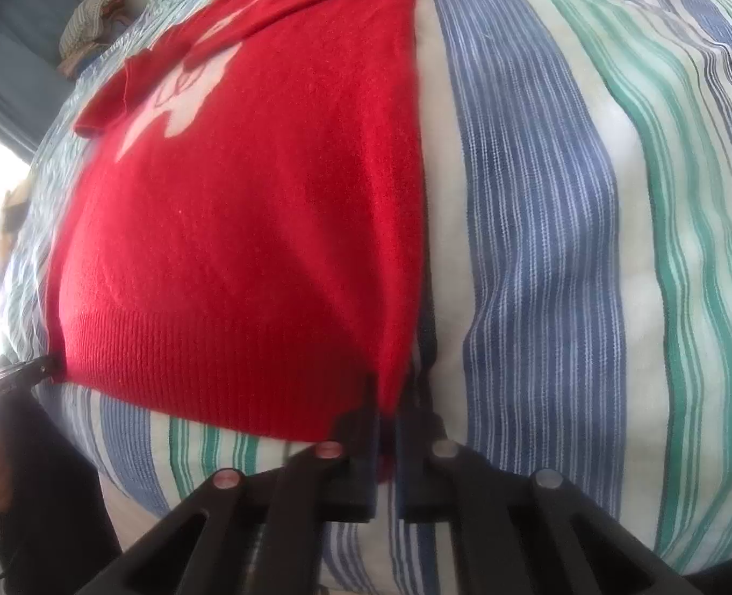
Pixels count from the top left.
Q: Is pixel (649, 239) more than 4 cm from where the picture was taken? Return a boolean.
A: True
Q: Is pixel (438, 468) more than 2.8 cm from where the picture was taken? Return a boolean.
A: True
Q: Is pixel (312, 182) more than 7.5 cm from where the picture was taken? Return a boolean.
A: True
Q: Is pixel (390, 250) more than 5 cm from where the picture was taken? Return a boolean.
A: True
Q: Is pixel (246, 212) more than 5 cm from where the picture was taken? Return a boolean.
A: True
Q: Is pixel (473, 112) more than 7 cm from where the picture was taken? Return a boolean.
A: True
